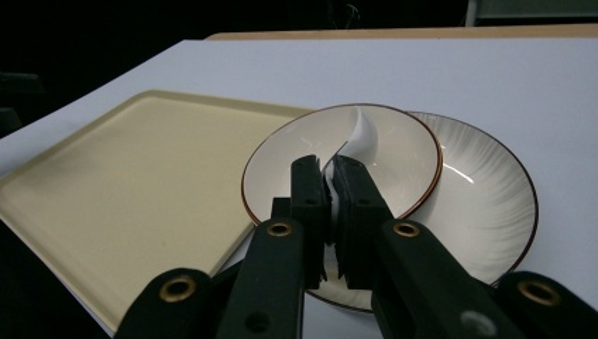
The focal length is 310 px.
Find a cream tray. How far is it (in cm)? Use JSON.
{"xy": [127, 175], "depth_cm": 35.2}
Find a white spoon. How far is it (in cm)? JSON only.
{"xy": [363, 133], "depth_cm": 15.5}
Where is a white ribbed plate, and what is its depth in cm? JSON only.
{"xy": [487, 191], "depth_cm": 20.9}
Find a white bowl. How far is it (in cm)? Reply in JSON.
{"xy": [394, 151], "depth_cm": 20.0}
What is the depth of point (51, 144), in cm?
47.4
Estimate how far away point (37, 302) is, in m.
0.252
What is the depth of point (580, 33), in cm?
40.5
